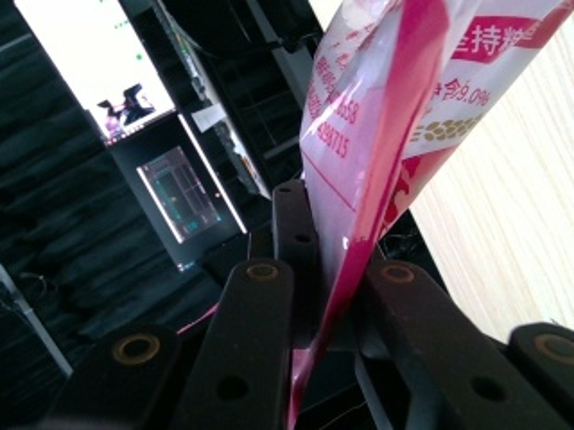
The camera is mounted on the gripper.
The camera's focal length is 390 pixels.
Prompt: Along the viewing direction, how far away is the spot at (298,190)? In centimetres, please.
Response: 12.3 centimetres from the camera.

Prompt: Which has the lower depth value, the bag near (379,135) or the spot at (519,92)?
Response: The closer one is the bag near (379,135).

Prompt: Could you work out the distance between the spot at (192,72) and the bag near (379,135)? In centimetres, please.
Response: Looks like 165.8 centimetres.

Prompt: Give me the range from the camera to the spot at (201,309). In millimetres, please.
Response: About 2317 millimetres from the camera.

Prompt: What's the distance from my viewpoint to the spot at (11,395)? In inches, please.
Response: I'd estimate 86.1 inches.

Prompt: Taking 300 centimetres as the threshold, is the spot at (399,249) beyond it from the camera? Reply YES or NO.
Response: NO.

